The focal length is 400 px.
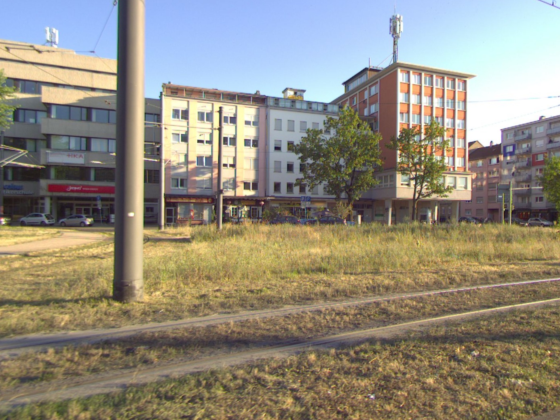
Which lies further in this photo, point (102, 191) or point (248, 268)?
point (102, 191)

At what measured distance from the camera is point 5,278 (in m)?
8.81

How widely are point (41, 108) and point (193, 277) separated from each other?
60969mm

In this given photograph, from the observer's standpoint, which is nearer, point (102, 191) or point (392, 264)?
point (392, 264)

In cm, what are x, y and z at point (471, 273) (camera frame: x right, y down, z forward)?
(451, 143, 915)

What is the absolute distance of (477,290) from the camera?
7.27 meters

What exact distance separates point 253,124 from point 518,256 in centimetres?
4730

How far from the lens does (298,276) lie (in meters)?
9.18

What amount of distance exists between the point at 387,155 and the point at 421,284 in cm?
5289

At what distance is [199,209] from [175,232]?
2935cm

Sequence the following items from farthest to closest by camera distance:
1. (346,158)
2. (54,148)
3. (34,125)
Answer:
(34,125) > (54,148) > (346,158)

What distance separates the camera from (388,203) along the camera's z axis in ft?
191

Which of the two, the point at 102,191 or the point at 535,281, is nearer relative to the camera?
the point at 535,281

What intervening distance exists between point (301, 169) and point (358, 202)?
13450 millimetres

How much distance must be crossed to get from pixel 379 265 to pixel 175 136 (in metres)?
47.6

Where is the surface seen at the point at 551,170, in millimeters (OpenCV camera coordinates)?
(14876, -2060, 21080)

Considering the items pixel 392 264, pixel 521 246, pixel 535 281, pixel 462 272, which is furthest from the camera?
pixel 521 246

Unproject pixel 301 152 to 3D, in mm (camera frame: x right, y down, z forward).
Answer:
(3029, -7505, 53620)

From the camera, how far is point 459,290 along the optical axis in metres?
7.26

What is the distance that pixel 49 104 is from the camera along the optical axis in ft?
179

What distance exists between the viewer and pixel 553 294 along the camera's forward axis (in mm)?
6902

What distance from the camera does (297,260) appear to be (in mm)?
11703

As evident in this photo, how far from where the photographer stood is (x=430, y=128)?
5187 centimetres
